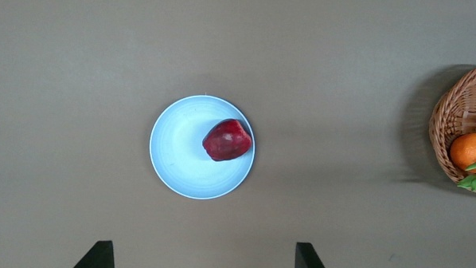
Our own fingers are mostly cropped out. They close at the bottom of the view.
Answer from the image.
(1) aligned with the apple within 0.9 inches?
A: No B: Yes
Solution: A
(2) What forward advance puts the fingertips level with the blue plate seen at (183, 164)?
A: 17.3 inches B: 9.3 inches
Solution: A
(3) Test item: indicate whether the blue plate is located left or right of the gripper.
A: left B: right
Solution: A
